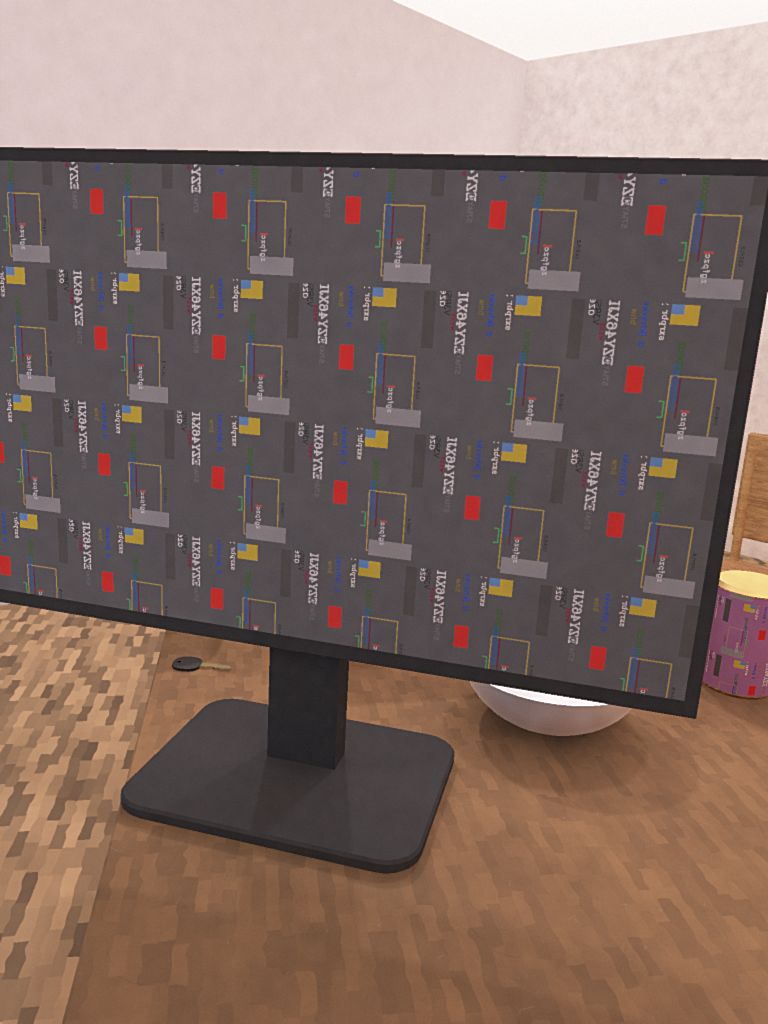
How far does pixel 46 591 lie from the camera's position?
64.7cm

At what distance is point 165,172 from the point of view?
1.785ft

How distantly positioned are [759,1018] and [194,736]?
42.6 centimetres

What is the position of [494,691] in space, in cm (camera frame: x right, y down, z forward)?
(9.2, 14.9, 68.8)

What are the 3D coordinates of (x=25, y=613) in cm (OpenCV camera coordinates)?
(-129.1, 36.6, 298.2)

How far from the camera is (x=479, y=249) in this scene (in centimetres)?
50.4

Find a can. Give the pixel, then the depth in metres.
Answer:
(739, 637), 0.791 metres

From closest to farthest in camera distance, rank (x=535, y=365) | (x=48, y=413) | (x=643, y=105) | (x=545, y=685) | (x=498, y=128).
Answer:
(x=535, y=365) < (x=545, y=685) < (x=48, y=413) < (x=643, y=105) < (x=498, y=128)

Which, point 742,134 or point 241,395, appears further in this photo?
point 742,134

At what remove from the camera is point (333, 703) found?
0.615m

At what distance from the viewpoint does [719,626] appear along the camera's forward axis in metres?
0.805

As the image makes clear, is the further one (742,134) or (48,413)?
(742,134)

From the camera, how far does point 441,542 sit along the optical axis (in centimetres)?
55.3

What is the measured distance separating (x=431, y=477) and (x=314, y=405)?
92mm

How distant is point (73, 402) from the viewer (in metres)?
0.602

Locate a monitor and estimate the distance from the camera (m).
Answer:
(375, 442), 0.549 m

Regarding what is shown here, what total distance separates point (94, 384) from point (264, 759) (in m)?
0.307

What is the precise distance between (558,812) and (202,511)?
341 mm

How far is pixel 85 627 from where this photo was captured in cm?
289.3
